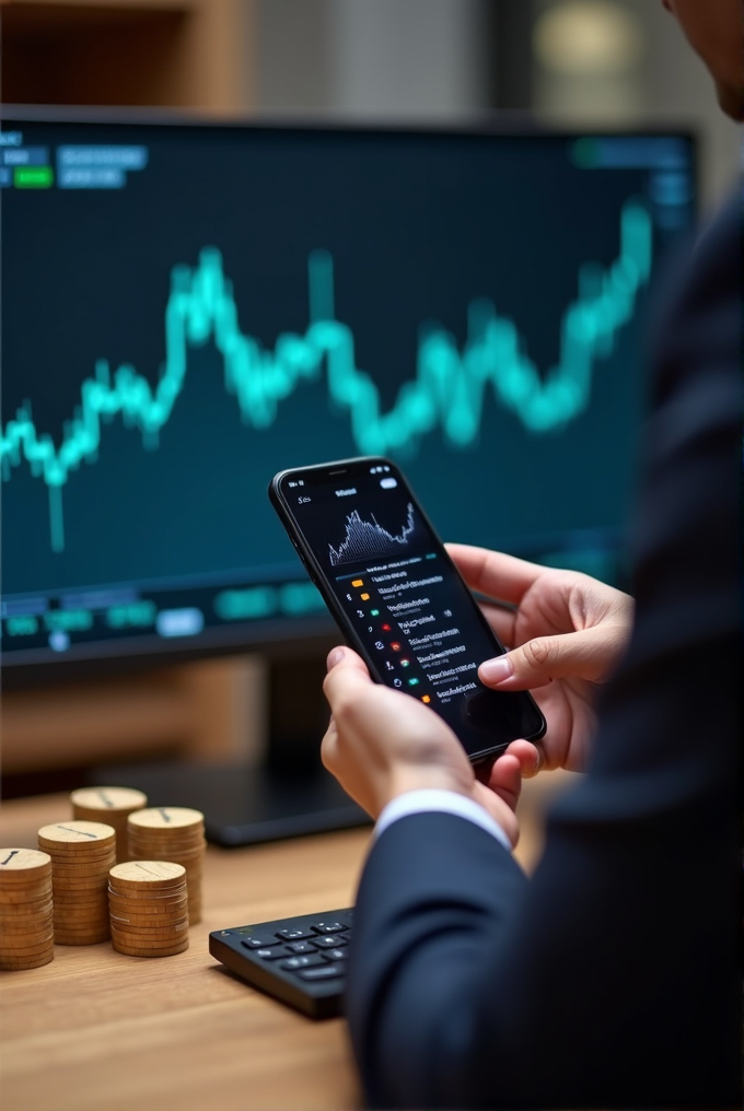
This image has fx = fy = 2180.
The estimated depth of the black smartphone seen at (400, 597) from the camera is 1106 mm.
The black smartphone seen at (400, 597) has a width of 66 mm.
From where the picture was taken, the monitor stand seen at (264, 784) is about 1382 mm away.
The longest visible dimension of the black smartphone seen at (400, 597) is 173 mm.
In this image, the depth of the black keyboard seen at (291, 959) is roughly 1033 mm.
